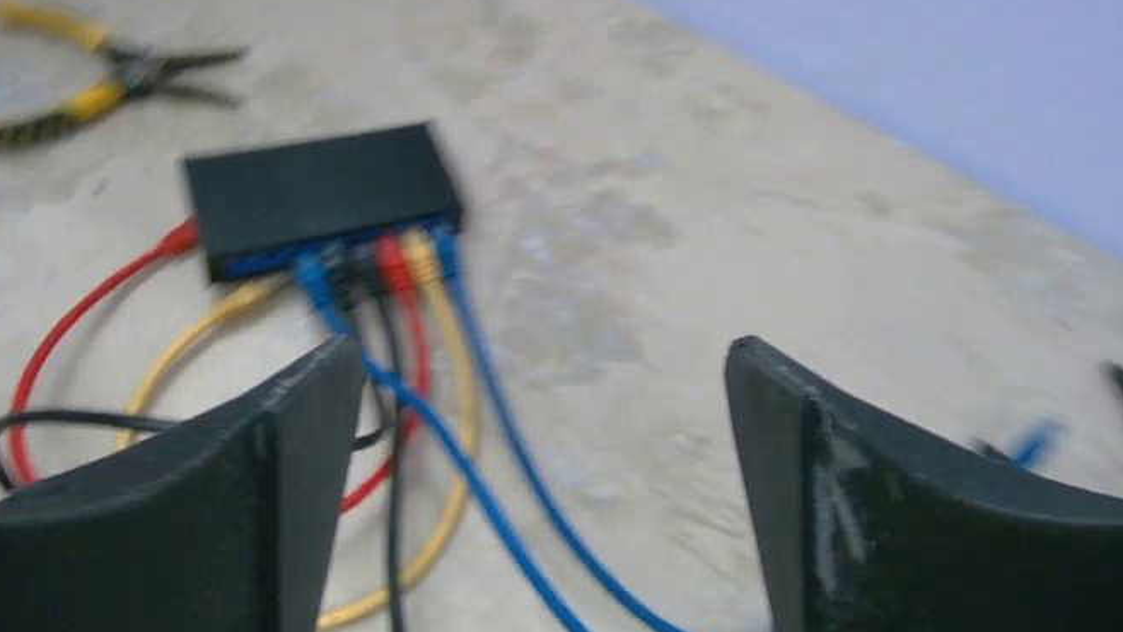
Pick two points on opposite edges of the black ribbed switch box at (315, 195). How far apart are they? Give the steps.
True span ≈ 13.1 cm
Edge pixels: (198, 222), (445, 167)
Span in pixels = √((445 − 198)² + (222 − 167)²) = 253 px
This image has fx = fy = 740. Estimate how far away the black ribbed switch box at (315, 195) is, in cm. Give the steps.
Distance from the camera = focal length × true span / span in pixels = 740 × 13.1 / 253 = 38.3 cm
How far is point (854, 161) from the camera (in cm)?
51.9
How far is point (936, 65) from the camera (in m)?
0.49
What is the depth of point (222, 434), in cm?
9.3
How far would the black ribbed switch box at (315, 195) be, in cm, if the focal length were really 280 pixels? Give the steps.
Distance from the camera = focal length × true span / span in pixels = 280 × 13.1 / 253 = 14.5 cm
